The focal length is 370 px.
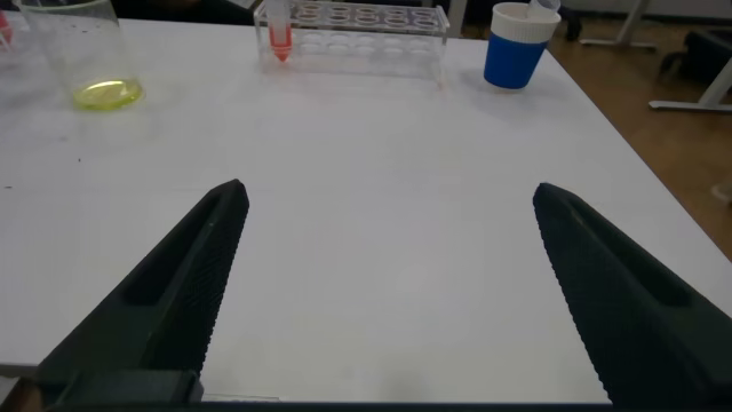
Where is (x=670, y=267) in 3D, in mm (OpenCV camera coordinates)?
(247, 46, 295)

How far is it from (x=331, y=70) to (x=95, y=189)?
31.4 cm

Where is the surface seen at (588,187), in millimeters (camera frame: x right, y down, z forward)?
(220, -22, 359)

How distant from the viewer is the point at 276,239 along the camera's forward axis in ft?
0.96

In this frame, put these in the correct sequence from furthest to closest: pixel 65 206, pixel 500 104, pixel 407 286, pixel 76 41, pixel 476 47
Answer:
pixel 476 47
pixel 500 104
pixel 76 41
pixel 65 206
pixel 407 286

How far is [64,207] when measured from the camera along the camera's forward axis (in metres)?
0.30

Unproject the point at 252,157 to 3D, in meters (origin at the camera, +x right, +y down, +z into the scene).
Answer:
(-0.109, -0.052, 0.364)

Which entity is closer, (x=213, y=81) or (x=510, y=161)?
(x=510, y=161)

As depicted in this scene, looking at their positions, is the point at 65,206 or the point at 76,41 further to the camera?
the point at 76,41

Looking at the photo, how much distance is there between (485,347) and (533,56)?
0.36 m

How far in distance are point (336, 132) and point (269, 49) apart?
7.73 inches

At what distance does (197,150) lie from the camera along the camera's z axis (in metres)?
0.37

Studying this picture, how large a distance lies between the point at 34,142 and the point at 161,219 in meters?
0.19

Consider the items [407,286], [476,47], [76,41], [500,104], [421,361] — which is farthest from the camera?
[476,47]

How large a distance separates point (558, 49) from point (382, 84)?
263.4 cm

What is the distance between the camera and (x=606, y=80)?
223.4cm

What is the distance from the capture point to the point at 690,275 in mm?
290

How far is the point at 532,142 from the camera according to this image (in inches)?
16.02

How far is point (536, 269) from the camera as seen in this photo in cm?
28.6

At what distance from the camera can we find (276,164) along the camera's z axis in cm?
35.9

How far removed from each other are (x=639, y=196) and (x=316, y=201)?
30.9 centimetres

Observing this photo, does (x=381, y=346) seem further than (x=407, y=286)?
No

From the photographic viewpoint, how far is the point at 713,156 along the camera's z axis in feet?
5.55
